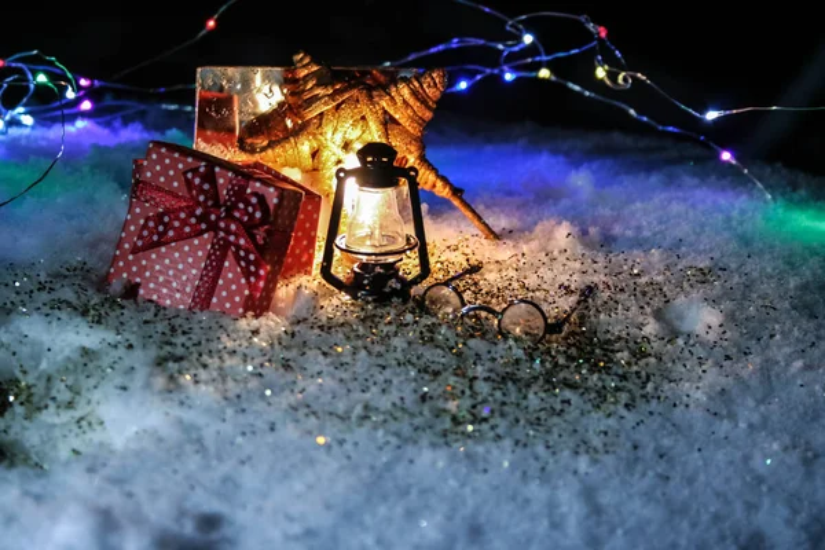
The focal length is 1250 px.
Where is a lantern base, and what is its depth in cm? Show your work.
Position in the image: (378, 282)
Endpoints: (349, 278), (411, 286)
Size in the image = √((411 − 349)² + (286 − 278)²) = 63 px
True size ≈ 5.2 cm
Distance = focal length × true size / size in the image = 1250 × 5.2 / 63 = 103.2 cm
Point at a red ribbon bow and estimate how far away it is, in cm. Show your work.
Position in the image: (205, 219)
Endpoints: (138, 180), (268, 266)
Size in the image = √((268 − 138)² + (266 − 180)²) = 156 px
True size ≈ 12.8 cm
Distance = focal length × true size / size in the image = 1250 × 12.8 / 156 = 102.6 cm
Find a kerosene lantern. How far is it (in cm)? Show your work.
Position in the image: (376, 227)
Endpoints: (374, 299), (378, 143)
Size in the image = √((378 − 374)² + (299 − 143)²) = 156 px
True size ≈ 13.0 cm
Distance = focal length × true size / size in the image = 1250 × 13.0 / 156 = 104.2 cm
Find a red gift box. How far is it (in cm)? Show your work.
Position in the image: (205, 233)
Endpoints: (128, 216), (312, 249)
Size in the image = √((312 − 128)² + (249 − 216)²) = 187 px
True size ≈ 15.4 cm
Distance = focal length × true size / size in the image = 1250 × 15.4 / 187 = 102.9 cm
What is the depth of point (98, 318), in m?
0.99
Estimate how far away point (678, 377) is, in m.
0.97
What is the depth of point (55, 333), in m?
0.96
